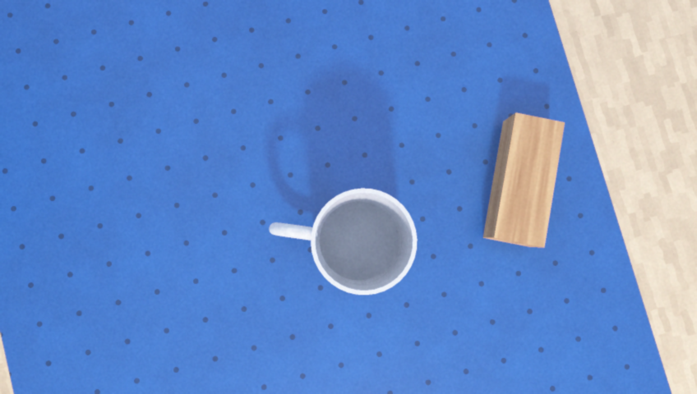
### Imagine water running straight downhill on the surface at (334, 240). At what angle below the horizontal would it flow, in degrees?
0

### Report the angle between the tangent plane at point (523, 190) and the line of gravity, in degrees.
90

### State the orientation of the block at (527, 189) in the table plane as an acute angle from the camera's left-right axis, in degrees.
79

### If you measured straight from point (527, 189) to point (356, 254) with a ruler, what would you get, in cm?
16.1

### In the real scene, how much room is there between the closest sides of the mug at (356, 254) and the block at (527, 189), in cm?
7.6

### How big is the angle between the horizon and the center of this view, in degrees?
85

